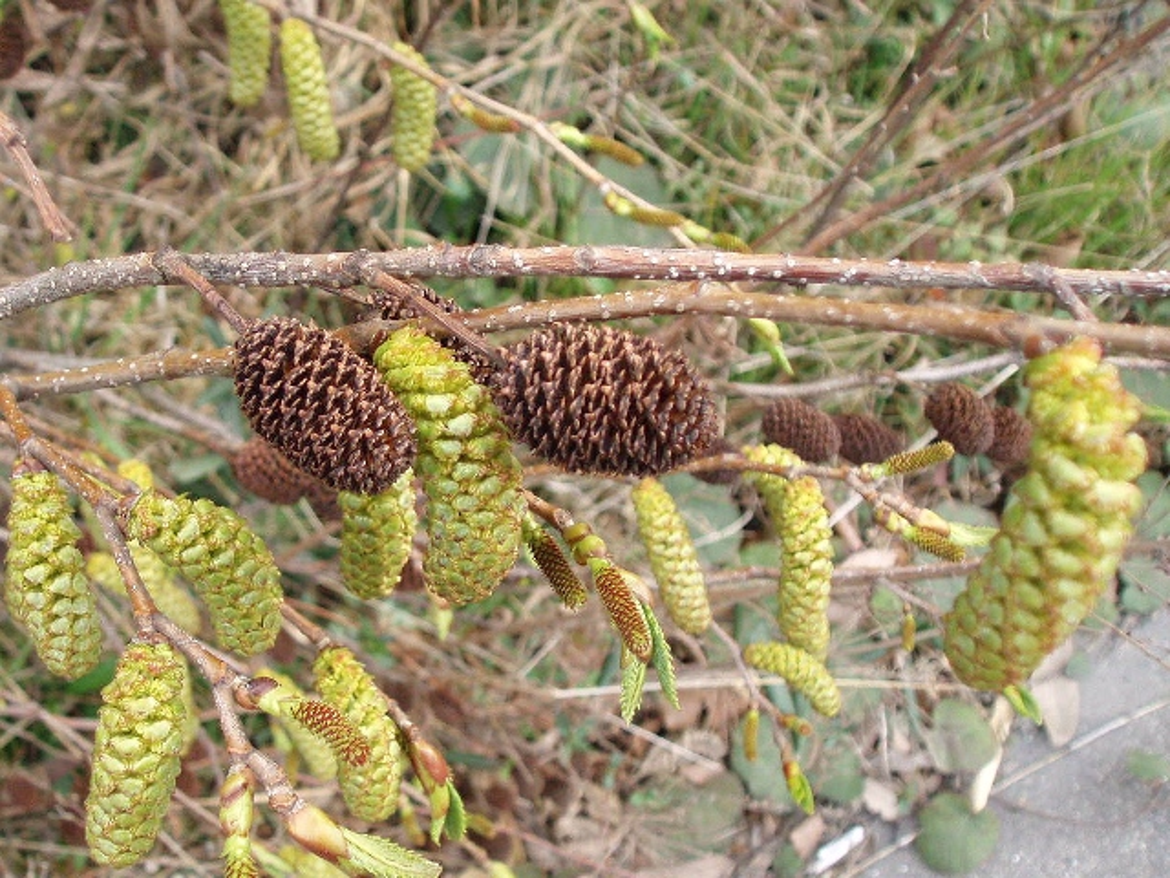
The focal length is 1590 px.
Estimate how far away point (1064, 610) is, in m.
0.143
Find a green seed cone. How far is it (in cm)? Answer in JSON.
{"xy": [1053, 522], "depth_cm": 14.1}
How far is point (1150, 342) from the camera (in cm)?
14.2
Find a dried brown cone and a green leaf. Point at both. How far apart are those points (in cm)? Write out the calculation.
Dried brown cone: at (606, 401), depth ≈ 16.4 cm
Green leaf: at (662, 659), depth ≈ 18.1 cm
Offset in the image plane ≈ 3.0 cm
Depth offset = 18.1 − 16.4 = 1.7 cm
Straight-line distance = √(offset in the image plane² + depth offset²) = √(3.0² + 1.7²) = 3.4 cm
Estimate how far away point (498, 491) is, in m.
0.169
